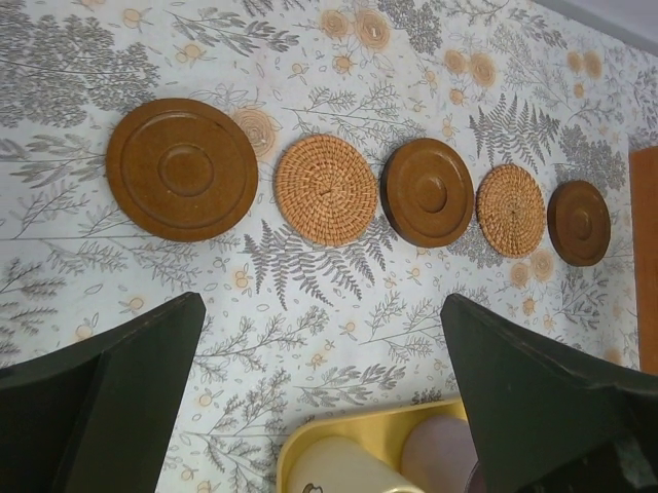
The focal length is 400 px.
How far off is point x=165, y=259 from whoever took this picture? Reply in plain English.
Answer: Maybe 29.8cm.
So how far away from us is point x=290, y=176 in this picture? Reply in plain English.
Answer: Depth: 33.6cm.
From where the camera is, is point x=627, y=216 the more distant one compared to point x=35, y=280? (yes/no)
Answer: Yes
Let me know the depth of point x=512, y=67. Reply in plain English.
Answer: That's 47.6cm.
